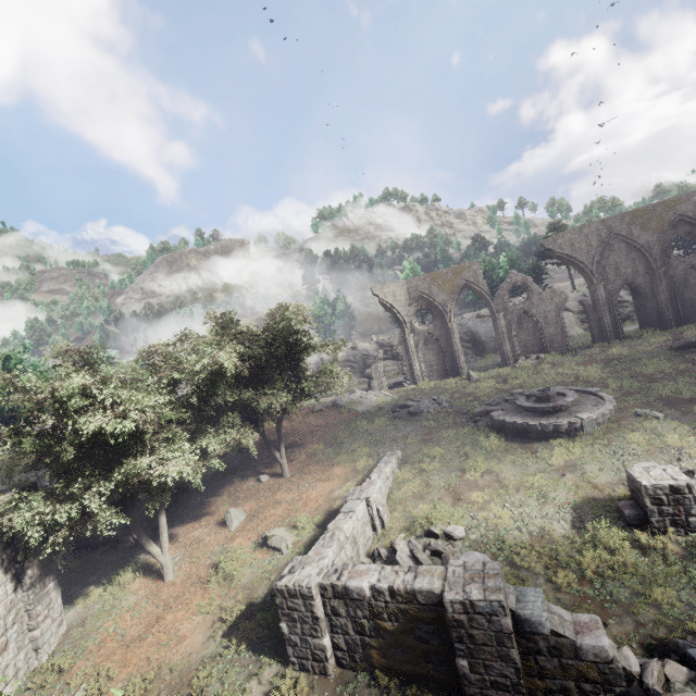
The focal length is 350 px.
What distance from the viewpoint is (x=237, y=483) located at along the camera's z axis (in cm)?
2106

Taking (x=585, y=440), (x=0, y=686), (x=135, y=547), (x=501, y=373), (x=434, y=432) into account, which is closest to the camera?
(x=0, y=686)

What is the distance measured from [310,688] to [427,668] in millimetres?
3169

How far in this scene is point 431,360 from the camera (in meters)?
32.2

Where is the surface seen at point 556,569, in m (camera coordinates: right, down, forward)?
(6.19, 6.58, 10.35)

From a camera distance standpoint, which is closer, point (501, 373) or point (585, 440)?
point (585, 440)

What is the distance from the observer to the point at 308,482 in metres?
19.2

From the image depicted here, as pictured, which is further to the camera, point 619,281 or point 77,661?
point 619,281

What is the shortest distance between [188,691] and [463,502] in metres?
10.8

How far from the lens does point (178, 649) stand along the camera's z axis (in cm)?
1110

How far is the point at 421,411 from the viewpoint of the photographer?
79.2 ft

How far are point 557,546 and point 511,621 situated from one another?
4656 millimetres

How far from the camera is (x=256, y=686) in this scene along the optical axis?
940cm

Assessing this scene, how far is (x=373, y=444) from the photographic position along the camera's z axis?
21703mm

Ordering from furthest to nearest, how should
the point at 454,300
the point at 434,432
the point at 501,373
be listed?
the point at 454,300 > the point at 501,373 > the point at 434,432

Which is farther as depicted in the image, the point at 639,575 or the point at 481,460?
the point at 481,460

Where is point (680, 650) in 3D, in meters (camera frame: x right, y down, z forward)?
(7.09, 6.46, 7.42)

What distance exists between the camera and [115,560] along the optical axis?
53.9ft

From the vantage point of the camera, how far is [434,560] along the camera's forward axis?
36.7 feet

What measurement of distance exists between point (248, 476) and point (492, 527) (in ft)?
47.3

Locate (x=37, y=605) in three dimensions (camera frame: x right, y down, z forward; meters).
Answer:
(-10.74, 8.90, 12.04)

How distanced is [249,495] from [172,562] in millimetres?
4775

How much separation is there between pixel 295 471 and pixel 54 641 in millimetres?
11513
